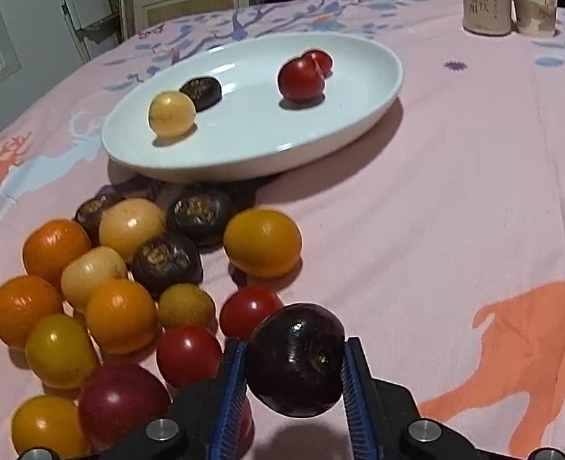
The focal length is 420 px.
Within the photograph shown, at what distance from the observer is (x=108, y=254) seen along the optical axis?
8.57 inches

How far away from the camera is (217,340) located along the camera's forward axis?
17.7cm

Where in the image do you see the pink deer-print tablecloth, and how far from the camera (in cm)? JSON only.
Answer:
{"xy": [531, 187], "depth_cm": 23.0}

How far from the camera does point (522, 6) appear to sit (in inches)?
16.53

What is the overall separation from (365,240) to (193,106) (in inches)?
7.69

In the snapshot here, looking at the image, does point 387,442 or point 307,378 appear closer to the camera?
point 387,442

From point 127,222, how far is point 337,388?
0.177 m

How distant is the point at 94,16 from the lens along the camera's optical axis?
1471 mm

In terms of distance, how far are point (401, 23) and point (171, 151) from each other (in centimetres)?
37.6

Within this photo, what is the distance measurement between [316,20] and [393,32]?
13.4 centimetres

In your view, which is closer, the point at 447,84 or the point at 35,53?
the point at 447,84

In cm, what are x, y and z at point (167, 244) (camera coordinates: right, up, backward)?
(-6.3, -0.8, -22.6)

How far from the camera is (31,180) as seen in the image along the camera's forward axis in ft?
1.169

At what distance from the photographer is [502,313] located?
0.173 meters

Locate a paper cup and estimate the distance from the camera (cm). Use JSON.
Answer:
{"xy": [535, 3], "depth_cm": 40.4}

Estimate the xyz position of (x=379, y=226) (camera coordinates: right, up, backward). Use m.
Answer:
(0.055, 0.002, -0.234)

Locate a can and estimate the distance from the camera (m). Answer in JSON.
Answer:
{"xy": [487, 0], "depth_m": 0.420}

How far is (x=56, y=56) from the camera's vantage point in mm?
1368

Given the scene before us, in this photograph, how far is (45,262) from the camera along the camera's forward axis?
22.3cm

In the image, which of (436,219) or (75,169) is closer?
(436,219)
